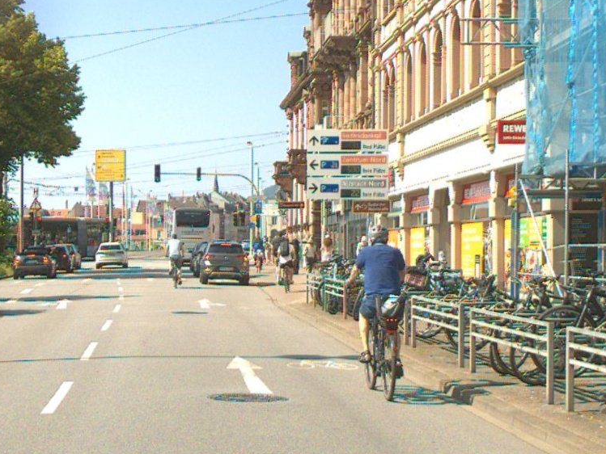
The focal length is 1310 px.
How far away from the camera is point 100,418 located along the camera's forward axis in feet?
38.8

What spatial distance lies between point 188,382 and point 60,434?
4195 millimetres

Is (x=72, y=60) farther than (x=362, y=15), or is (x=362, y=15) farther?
(x=72, y=60)

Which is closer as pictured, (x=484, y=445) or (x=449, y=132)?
(x=484, y=445)

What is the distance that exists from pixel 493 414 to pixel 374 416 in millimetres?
1143

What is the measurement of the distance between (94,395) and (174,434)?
3027mm

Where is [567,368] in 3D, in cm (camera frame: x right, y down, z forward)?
(274, 141, 1381)

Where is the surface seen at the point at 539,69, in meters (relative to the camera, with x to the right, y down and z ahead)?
(3.95, -2.53, 22.34)

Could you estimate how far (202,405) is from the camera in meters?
12.8

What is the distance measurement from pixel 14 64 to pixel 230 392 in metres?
44.6

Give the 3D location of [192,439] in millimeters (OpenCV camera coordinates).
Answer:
(-907, 1667, 10717)

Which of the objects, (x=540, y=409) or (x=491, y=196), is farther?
(x=491, y=196)

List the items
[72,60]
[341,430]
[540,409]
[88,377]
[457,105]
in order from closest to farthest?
[341,430] → [540,409] → [88,377] → [457,105] → [72,60]

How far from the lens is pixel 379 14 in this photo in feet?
163

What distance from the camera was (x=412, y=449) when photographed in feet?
33.8

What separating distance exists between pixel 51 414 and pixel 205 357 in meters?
5.93

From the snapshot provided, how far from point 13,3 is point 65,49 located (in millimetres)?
3240

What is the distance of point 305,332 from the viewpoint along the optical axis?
23.3m

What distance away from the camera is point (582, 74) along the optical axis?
2008 cm

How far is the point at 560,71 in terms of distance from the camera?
69.9ft

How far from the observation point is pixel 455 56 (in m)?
37.3

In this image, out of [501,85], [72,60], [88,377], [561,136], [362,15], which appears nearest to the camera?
[88,377]

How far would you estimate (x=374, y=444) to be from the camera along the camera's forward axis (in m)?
10.4
